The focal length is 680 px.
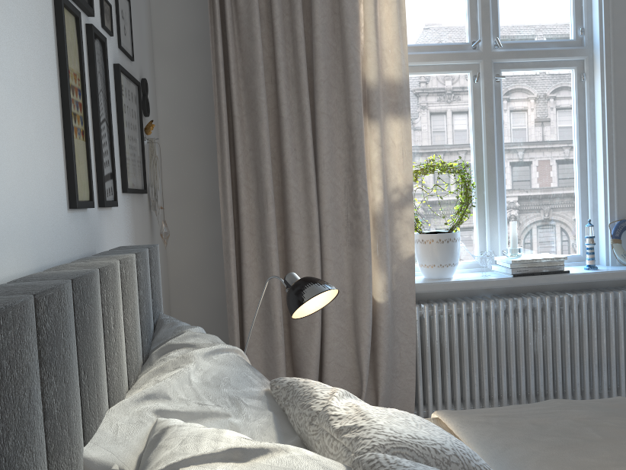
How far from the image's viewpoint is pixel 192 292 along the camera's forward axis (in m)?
3.08

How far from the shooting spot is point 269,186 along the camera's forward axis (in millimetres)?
2772

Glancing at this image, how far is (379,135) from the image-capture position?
2836mm

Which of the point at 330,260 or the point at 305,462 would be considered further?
the point at 330,260

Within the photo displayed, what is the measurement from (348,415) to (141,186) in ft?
4.79

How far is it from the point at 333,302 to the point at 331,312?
0.14 feet

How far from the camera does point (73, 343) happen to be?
3.40ft

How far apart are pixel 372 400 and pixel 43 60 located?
1.99 metres

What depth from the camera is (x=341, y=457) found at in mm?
1220

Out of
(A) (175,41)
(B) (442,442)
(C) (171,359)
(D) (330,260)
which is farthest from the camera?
(A) (175,41)

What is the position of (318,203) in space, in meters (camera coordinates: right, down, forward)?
(0.02, -0.13, 2.84)

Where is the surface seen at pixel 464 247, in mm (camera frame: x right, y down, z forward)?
(742, 59, 3278)

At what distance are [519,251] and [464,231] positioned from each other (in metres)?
0.30

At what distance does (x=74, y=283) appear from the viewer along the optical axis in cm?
107

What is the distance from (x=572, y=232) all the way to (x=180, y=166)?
1917 mm

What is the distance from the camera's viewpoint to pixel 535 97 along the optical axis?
10.7ft

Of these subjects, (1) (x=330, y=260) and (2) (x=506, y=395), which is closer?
(1) (x=330, y=260)

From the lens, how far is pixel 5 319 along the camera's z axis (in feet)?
2.55

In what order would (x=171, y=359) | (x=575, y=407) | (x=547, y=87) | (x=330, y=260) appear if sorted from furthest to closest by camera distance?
1. (x=547, y=87)
2. (x=330, y=260)
3. (x=575, y=407)
4. (x=171, y=359)

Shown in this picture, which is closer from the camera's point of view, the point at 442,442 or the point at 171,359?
the point at 442,442

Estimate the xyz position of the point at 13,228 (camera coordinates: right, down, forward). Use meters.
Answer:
(-0.55, -0.01, 1.26)

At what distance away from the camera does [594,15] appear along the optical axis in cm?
318

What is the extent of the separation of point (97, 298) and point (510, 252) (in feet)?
7.54
